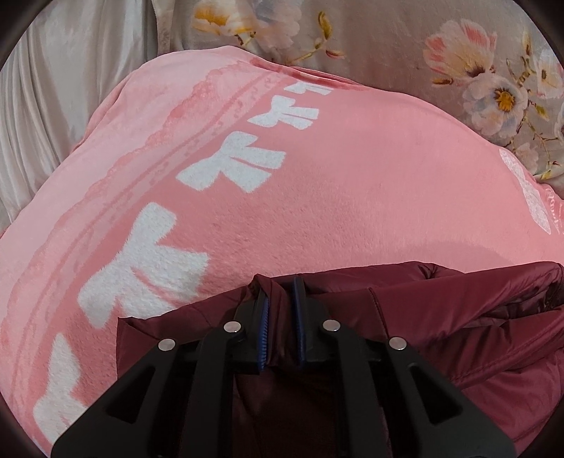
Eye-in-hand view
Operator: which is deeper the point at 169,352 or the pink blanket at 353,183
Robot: That's the pink blanket at 353,183.
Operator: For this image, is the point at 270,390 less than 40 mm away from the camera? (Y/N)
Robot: N.
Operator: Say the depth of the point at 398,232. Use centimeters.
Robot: 17.7 cm, roughly.
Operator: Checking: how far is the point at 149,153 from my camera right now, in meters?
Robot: Roughly 0.243 m.
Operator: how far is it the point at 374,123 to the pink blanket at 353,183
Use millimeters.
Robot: ~178 mm
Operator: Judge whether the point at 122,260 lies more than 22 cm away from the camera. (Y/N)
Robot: N.
